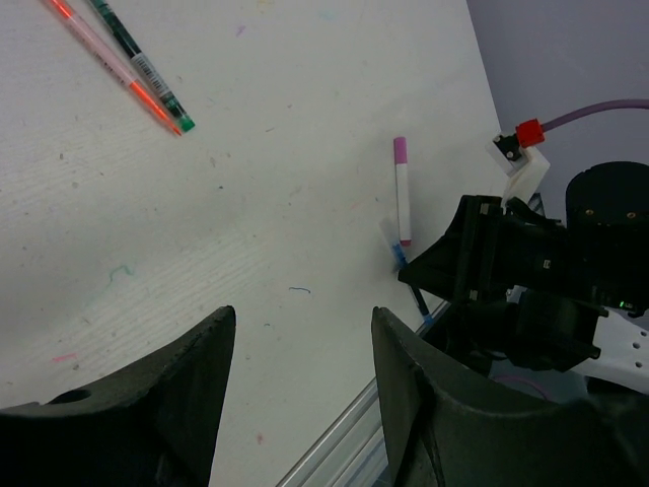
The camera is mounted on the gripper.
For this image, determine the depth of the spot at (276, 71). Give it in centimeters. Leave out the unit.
34.9
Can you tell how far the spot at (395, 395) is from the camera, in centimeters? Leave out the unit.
10.2
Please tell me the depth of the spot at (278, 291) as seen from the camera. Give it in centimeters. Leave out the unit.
34.8
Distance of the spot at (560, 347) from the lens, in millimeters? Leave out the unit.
389
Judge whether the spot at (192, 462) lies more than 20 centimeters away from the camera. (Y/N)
N
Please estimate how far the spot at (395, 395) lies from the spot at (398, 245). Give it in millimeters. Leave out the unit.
353
